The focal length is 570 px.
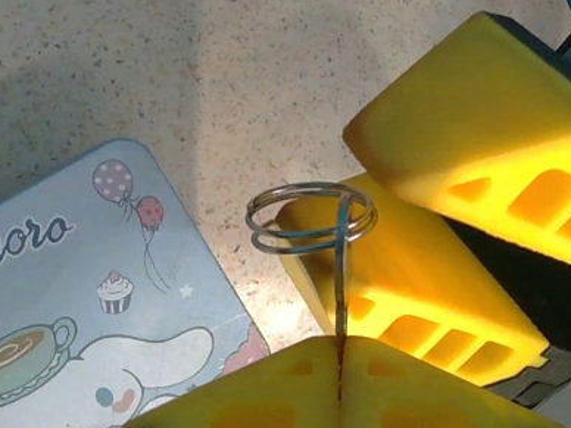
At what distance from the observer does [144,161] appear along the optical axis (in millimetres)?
241

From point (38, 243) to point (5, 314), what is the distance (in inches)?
1.04

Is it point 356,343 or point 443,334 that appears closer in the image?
point 356,343

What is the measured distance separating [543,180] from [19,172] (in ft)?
0.85

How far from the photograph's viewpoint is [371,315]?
0.10 m

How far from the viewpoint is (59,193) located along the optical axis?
0.22m

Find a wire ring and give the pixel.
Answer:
(309, 216)

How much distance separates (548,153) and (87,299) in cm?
18.9

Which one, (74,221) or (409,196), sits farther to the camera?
(74,221)

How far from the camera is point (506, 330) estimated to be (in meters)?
0.11

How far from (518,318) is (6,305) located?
17.4cm

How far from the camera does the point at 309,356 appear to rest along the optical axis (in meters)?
0.08

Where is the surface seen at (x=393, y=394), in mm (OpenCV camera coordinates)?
(14, 22, 73)

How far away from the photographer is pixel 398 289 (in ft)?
0.33

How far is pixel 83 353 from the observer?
227mm

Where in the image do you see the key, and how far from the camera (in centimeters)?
[340,299], 8.9 centimeters

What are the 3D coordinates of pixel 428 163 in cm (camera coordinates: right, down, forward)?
(2.1, -0.7, 8.2)

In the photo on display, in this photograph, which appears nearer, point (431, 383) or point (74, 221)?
point (431, 383)

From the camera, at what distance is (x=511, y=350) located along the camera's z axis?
119 mm
